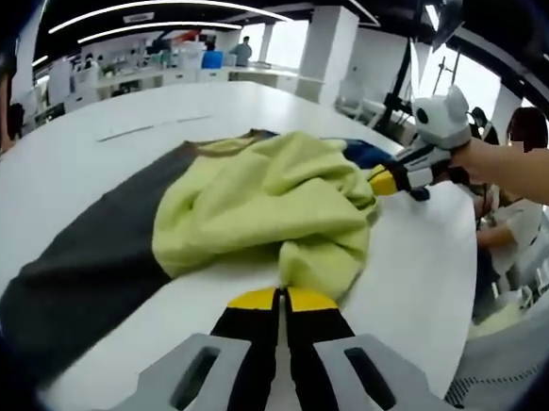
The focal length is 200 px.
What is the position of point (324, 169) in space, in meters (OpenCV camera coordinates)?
(0.050, -0.036, 0.193)

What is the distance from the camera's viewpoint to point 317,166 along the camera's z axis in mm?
194

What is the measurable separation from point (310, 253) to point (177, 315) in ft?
0.335

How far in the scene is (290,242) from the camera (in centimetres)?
13.7

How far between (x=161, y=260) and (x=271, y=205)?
3.69 inches

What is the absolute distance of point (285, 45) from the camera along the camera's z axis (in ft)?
13.295

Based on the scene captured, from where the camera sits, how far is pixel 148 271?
11.7 cm

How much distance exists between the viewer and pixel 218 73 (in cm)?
191.5

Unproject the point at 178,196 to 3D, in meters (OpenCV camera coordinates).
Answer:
(-0.091, -0.008, 0.173)

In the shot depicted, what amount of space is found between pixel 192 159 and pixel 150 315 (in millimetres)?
193

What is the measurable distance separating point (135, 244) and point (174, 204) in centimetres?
5.2

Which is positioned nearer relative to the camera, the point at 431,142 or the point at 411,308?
the point at 411,308

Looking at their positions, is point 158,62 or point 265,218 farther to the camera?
point 158,62

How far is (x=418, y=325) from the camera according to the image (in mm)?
110

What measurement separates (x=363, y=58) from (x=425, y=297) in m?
4.900

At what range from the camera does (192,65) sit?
1.732 m

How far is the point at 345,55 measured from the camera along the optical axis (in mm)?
3057

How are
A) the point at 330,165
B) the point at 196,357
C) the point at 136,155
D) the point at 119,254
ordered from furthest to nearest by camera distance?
the point at 136,155
the point at 330,165
the point at 119,254
the point at 196,357

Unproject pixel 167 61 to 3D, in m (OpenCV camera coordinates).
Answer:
(-2.918, -3.837, 3.711)

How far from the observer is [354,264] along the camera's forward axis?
0.460ft

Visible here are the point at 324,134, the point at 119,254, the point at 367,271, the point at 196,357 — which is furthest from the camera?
the point at 324,134

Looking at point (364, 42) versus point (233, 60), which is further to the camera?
point (364, 42)

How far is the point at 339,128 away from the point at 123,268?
533 mm
